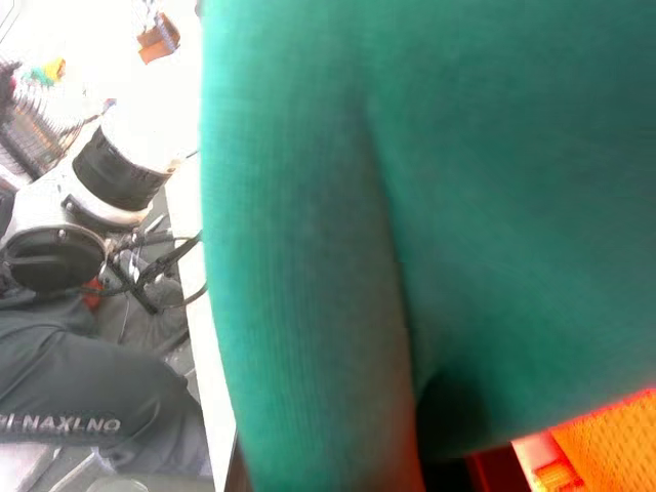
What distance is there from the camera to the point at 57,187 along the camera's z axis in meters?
0.282

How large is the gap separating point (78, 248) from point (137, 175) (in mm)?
73

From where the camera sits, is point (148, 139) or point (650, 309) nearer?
point (650, 309)

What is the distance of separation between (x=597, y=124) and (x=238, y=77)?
1.96 inches

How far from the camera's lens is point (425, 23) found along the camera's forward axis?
5.6 centimetres

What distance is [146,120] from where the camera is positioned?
0.254 m

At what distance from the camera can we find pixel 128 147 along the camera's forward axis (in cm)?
26.1

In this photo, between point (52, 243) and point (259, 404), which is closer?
point (259, 404)

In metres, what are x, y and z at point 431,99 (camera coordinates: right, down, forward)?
(0.016, -0.021, 0.059)

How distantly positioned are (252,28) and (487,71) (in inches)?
1.34

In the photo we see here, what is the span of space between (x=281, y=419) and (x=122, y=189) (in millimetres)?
265

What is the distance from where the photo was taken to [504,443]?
2.53 inches

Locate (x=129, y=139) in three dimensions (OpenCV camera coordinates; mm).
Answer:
(-125, -68, 259)

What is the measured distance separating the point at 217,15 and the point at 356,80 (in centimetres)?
2.3

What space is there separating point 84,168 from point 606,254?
30.1 centimetres

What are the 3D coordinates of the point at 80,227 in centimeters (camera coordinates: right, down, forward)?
(-17.2, -1.3, 28.4)

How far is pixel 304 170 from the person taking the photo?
0.176 feet

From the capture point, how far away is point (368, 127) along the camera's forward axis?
6.1 cm

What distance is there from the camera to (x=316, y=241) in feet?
0.174

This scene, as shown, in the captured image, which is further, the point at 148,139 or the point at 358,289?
the point at 148,139

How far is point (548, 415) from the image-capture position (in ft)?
0.211
